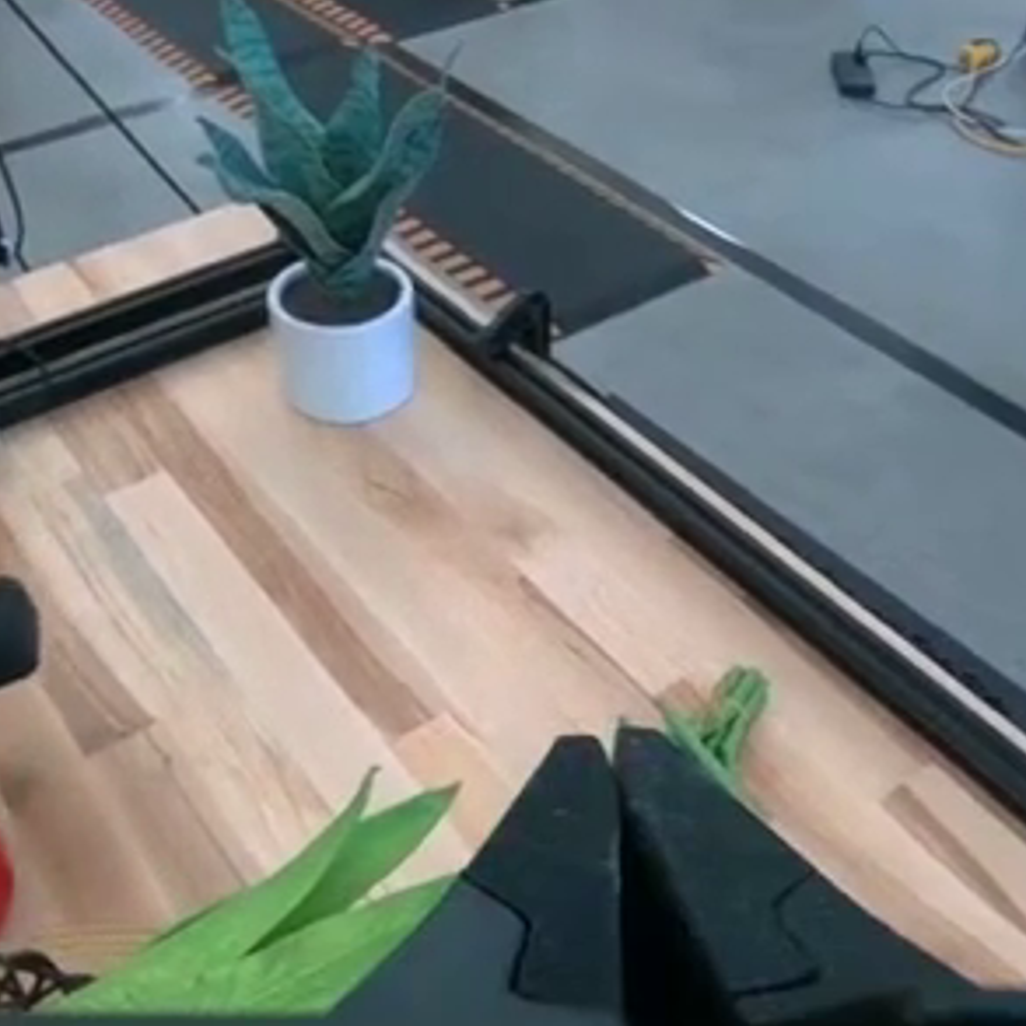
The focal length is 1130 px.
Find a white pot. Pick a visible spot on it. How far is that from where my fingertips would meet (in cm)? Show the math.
Where the fingertips would meet: at (591, 778), depth ≈ 10.9 cm
White pot: at (348, 362), depth ≈ 74.9 cm
Forward = object depth - fingertip depth = 74.9 - 10.9 = 64.0 cm
Right of the fingertips ≈ -10.0 cm
Down from the fingertips ≈ -16.7 cm
Distance = √(forward² + right² + down²) = √(64.0² + (-10.0)² + (-16.7)²) = 66.9 cm
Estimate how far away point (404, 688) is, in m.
0.62
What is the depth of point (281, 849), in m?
0.55
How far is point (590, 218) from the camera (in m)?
2.79
